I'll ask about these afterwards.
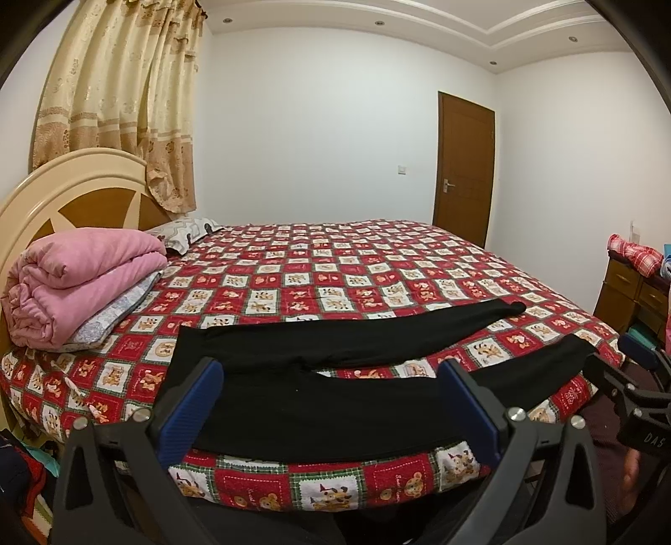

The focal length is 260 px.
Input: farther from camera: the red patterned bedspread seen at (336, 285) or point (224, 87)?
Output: point (224, 87)
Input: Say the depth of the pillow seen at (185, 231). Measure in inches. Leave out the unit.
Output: 42.6
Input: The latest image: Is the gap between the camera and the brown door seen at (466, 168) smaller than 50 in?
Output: No
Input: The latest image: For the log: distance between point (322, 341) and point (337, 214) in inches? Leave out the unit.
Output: 88.1
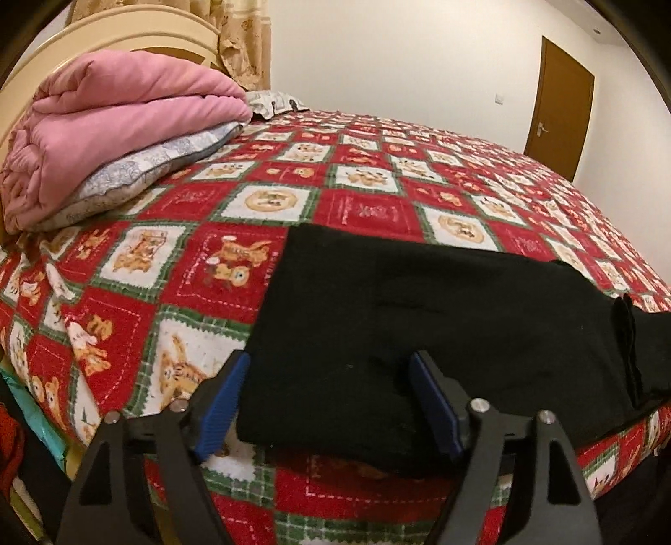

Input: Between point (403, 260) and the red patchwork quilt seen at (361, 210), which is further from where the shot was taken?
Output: red patchwork quilt seen at (361, 210)
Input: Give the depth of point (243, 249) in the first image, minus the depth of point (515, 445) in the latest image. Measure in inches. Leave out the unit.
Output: 41.1
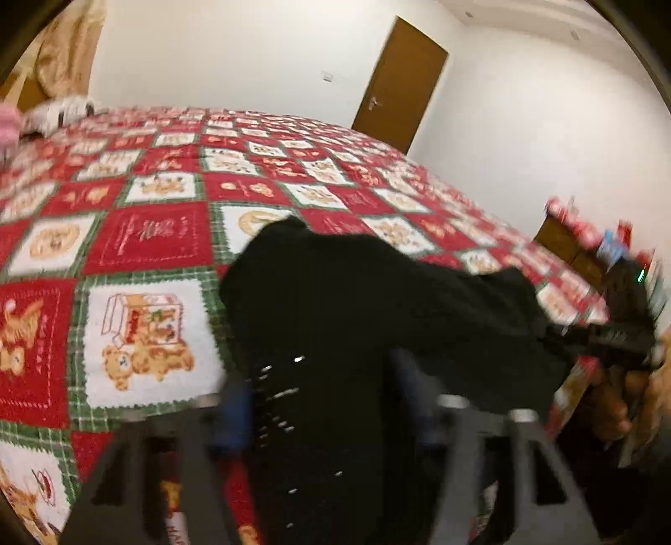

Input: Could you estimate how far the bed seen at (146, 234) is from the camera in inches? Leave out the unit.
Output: 6.1
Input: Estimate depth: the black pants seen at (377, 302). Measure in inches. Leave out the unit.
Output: 5.1
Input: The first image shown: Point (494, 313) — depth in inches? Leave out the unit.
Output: 21.8
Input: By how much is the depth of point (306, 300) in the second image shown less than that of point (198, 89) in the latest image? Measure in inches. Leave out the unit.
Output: 50.6
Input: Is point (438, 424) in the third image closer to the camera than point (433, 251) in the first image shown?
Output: Yes
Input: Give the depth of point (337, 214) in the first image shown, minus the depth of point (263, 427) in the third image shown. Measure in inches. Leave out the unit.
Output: 97.5
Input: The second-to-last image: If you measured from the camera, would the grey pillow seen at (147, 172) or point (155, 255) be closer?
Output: point (155, 255)
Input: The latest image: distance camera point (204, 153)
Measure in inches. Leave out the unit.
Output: 13.2
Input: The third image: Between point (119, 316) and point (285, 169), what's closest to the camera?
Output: point (119, 316)
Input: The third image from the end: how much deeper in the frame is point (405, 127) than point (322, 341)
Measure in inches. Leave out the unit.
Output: 70.0
